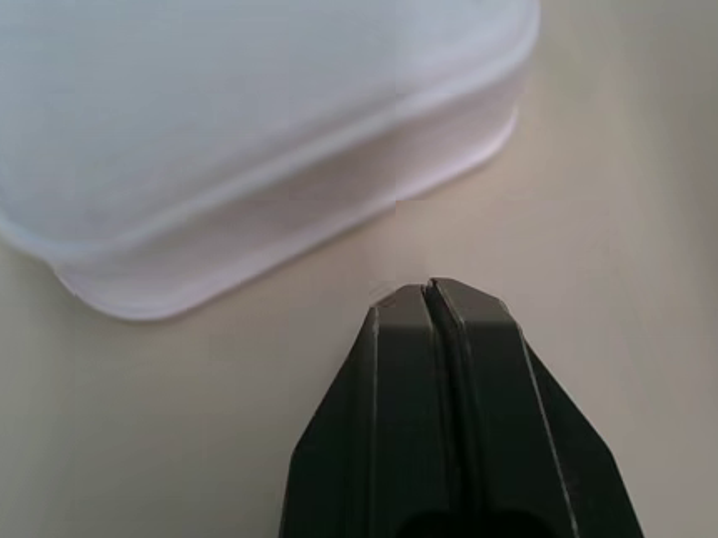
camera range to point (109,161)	8.7 cm
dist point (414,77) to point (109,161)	4.2 cm
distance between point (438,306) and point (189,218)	3.4 cm
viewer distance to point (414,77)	9.1 cm
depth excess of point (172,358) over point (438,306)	2.1 cm
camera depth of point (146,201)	8.4 cm
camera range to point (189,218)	8.6 cm
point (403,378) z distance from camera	6.6 cm
